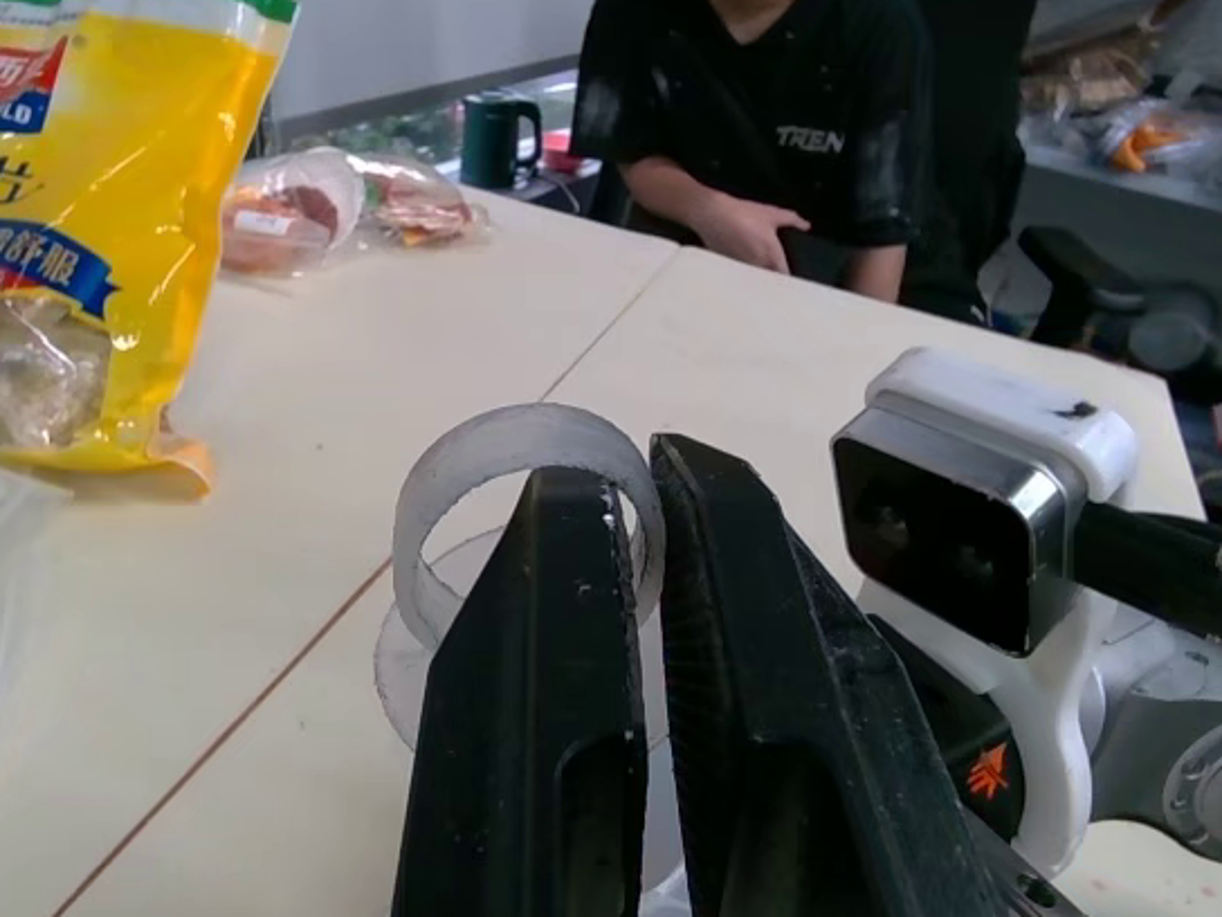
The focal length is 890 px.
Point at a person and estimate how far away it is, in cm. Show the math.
Location: (791, 61)
Opposite edges: (594, 7), (932, 100)
Apparent span = √((932 - 594)² + (100 - 7)²) = 351 px
Actual span ≈ 41.7 cm
Depth = focal length × actual span / apparent span = 890 × 41.7 / 351 = 105.7 cm
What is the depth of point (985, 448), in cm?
15.0
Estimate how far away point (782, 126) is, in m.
1.03
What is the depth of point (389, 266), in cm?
65.9
